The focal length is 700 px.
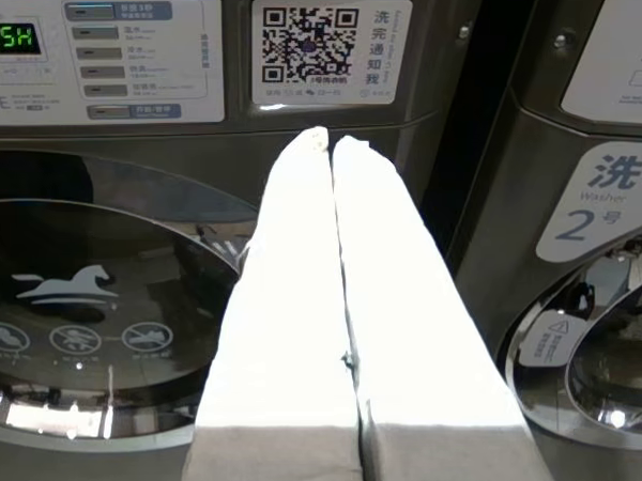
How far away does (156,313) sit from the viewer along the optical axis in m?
0.713

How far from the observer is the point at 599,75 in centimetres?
49.6

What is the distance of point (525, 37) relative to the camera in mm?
519

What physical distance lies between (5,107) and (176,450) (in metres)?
0.621

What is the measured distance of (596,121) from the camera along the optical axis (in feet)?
1.720

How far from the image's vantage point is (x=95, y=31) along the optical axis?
0.421 meters

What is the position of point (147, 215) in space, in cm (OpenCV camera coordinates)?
(-14.7, -2.2, 58.1)

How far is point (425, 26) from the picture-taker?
17.99 inches

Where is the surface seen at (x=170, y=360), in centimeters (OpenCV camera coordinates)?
(-17.1, 13.5, 78.7)

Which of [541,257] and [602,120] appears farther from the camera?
[541,257]

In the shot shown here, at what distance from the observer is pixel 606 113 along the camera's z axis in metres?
0.519

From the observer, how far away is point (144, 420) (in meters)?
0.880

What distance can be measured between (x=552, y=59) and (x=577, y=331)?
1.135 ft

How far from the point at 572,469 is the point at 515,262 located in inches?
20.68

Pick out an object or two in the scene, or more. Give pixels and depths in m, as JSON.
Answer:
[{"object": "QR sticker", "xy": [330, 49], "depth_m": 0.462}]

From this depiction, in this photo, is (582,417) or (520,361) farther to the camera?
(582,417)

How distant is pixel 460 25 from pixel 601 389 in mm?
568
